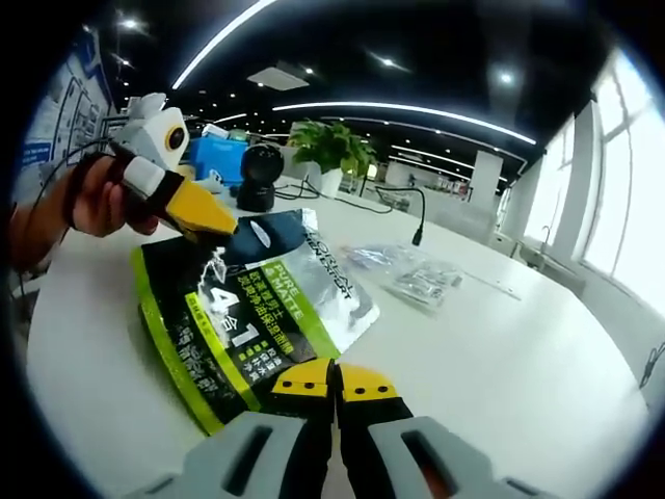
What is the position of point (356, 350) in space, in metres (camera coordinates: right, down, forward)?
(0.009, 0.066, 0.144)

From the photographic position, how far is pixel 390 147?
5007 mm

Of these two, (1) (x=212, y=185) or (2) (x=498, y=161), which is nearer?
(1) (x=212, y=185)

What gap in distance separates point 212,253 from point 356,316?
11.2 cm

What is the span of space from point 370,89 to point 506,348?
172.30 inches

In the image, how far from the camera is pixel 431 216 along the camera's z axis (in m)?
1.05

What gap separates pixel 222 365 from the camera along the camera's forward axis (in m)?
0.09

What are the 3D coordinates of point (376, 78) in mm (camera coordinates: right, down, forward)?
(541, -2962, 2750)

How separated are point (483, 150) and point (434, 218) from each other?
15.120ft

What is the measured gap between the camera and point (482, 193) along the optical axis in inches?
164.79

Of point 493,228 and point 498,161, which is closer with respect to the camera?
point 493,228

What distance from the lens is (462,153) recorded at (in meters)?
4.40

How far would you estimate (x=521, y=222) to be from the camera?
3.33 metres

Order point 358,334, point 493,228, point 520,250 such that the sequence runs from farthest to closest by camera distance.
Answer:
point 520,250
point 493,228
point 358,334

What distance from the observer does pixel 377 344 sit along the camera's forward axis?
155 millimetres

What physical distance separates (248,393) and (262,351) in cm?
2.5

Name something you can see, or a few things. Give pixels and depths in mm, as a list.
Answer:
- gooseneck mic [418, 237]: 448 mm
- plant [331, 143]: 746 mm
- white counter [499, 363]: 149 mm
- pouch [244, 323]: 108 mm

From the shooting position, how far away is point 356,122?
16.048ft
